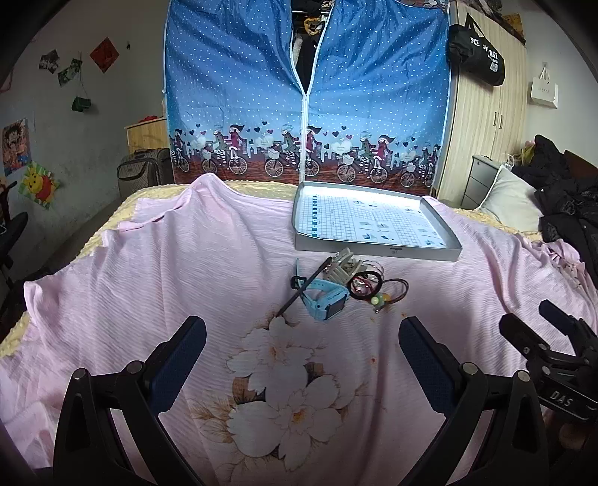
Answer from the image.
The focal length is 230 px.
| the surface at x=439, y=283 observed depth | 349 mm |
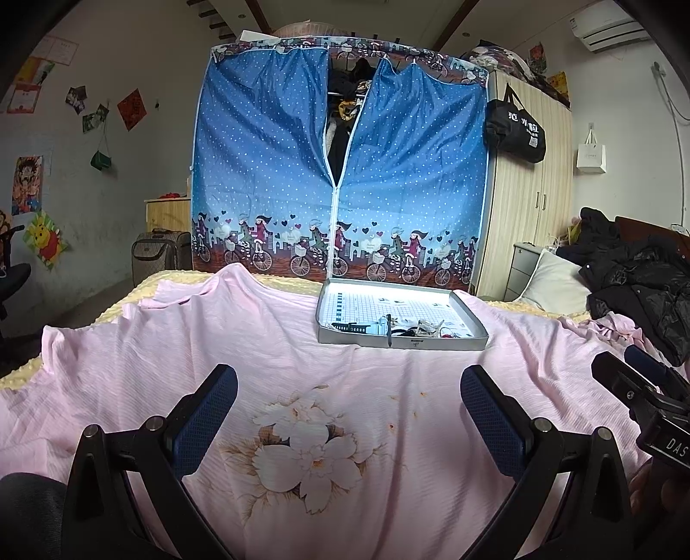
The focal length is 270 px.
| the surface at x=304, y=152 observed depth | 1095 mm |
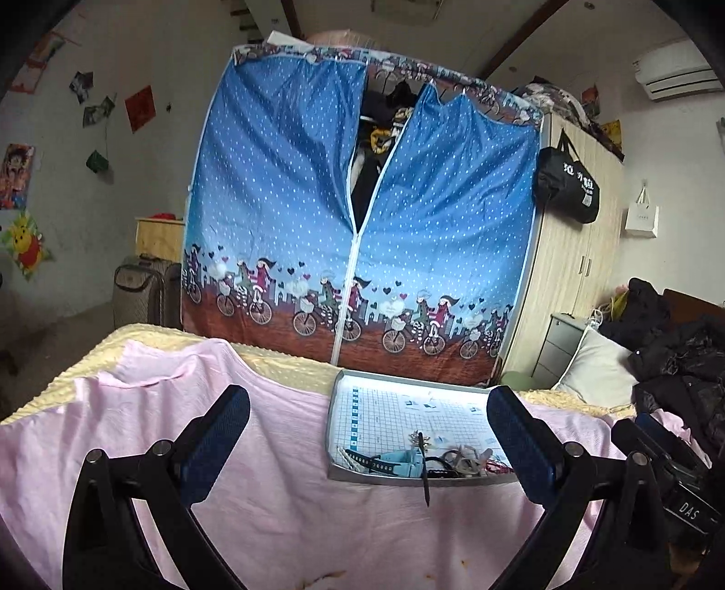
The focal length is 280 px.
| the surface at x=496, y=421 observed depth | 93 mm |
